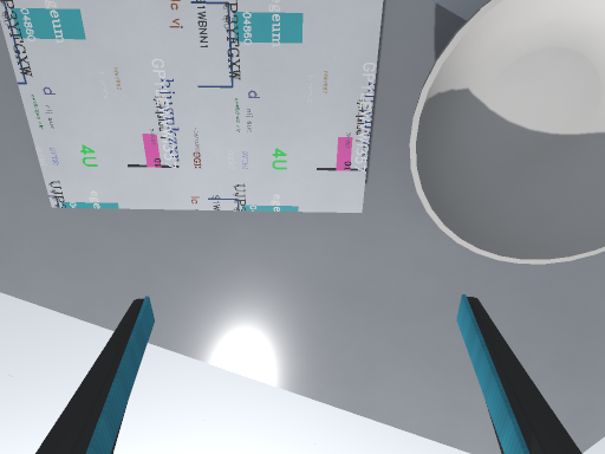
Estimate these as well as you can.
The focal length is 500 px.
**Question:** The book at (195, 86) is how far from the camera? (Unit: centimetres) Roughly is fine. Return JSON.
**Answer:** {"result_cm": 26}

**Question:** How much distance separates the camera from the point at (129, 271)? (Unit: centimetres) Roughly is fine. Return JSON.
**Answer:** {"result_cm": 34}

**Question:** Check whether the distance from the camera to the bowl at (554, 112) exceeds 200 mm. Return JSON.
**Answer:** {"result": true}

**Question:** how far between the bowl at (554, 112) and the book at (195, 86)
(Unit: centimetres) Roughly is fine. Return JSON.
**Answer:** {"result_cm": 20}

